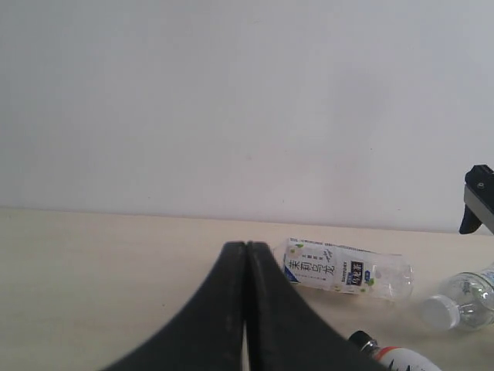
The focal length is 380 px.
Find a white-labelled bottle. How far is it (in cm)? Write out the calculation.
Pixel: (347, 273)
Endpoints: (283, 259), (412, 280)
Span in the image = √((412 - 283)² + (280 - 259)²) = 131 px
Physical span ≈ 17.8 cm
Depth = focal length · physical span / span in the image = 380 · 17.8 / 131 = 51.6 cm
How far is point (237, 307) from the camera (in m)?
0.08
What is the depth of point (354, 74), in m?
0.67
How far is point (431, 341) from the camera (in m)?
0.46
